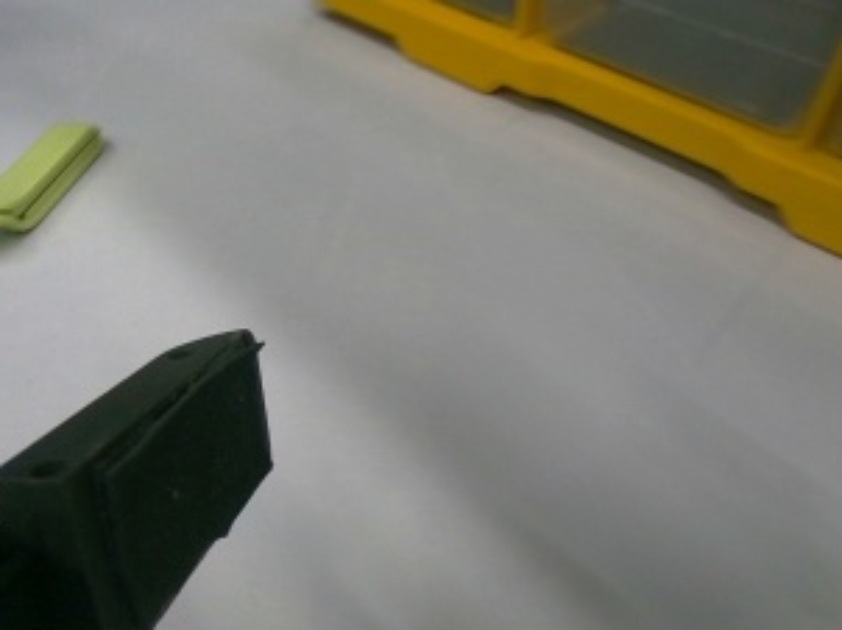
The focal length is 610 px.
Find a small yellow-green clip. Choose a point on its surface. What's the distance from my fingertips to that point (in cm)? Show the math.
Where the fingertips would meet: at (559, 369), depth ≈ 11.2 cm
Small yellow-green clip: at (15, 202), depth ≈ 18.2 cm
Forward = object depth - fingertip depth = 18.2 - 11.2 = 7.0 cm
Right of the fingertips ≈ -15.9 cm
Down from the fingertips ≈ -4.7 cm
Distance = sqrt(forward^2 + right^2 + down^2) = sqrt(7.0^2 + (-15.9)^2 + (-4.7)^2) = 18.0 cm
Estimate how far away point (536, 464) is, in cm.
14.7
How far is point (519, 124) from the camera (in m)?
0.253
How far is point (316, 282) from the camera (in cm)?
18.4
